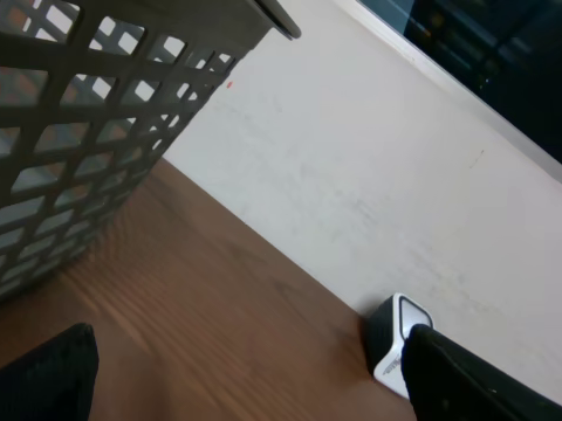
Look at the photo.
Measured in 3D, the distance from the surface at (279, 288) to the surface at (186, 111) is 37 cm.
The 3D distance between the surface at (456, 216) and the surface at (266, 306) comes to 33 cm.
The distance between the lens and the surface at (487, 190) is 59 cm.
